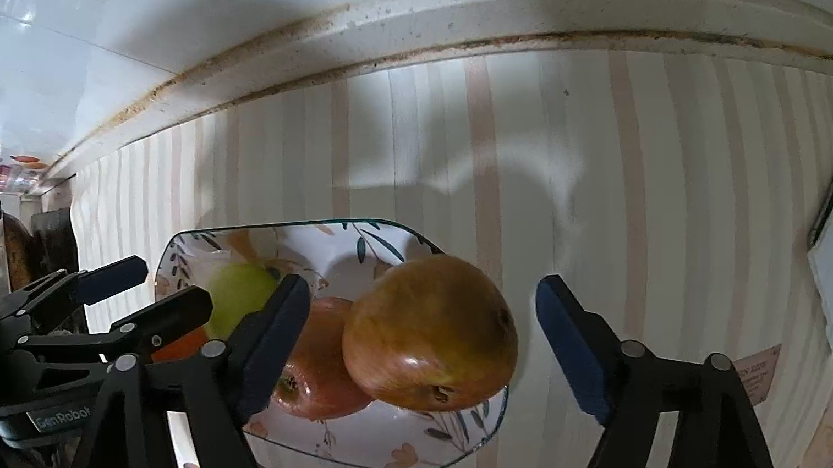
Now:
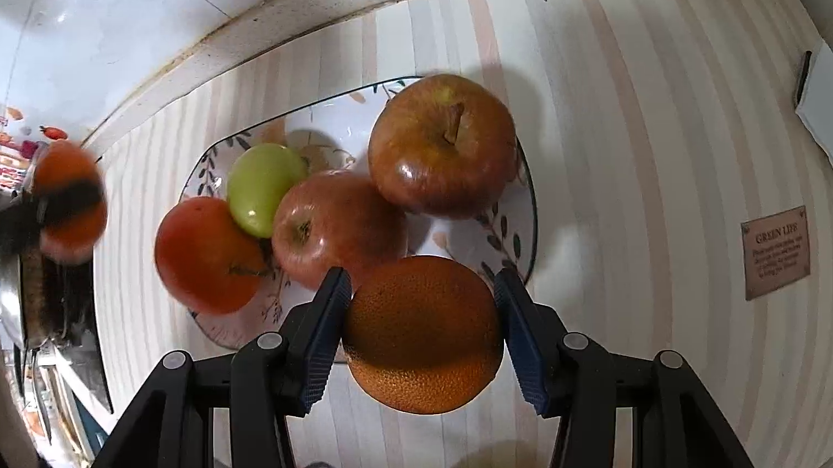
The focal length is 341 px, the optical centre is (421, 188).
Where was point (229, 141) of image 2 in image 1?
[194, 235]
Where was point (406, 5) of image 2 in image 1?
[386, 80]
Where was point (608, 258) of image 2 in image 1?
[574, 400]
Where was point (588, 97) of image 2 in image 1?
[594, 242]
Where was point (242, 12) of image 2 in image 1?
[189, 69]
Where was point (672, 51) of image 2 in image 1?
[703, 181]
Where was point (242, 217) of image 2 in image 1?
hidden
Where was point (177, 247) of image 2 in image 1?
hidden
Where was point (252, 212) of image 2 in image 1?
hidden
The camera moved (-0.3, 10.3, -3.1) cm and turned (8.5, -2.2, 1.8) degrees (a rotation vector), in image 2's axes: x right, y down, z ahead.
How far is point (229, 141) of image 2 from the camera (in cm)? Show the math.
Match in image 1: (194, 235)
Lens distortion: too large to triangulate
Depth ~ 22.9 cm
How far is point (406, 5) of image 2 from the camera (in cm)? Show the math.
Match in image 1: (386, 80)
Lens distortion: too large to triangulate
Depth ~ 23.5 cm
